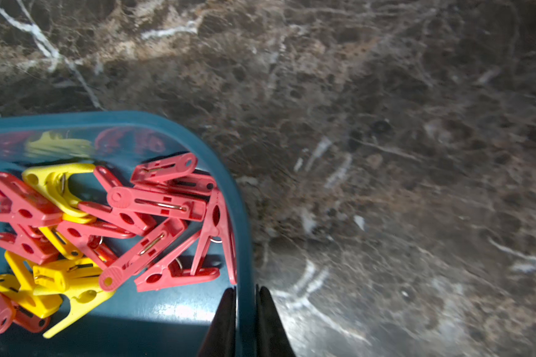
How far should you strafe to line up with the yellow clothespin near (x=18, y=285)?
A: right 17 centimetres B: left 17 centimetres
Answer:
B
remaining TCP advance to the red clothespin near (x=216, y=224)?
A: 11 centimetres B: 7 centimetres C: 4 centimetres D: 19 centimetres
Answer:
C
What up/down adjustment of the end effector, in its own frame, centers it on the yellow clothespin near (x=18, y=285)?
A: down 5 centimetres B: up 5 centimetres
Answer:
A
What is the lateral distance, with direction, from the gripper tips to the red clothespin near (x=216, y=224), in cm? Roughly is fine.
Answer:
left 2 centimetres
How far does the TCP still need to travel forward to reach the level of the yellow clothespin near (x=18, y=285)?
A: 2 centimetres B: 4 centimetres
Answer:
B
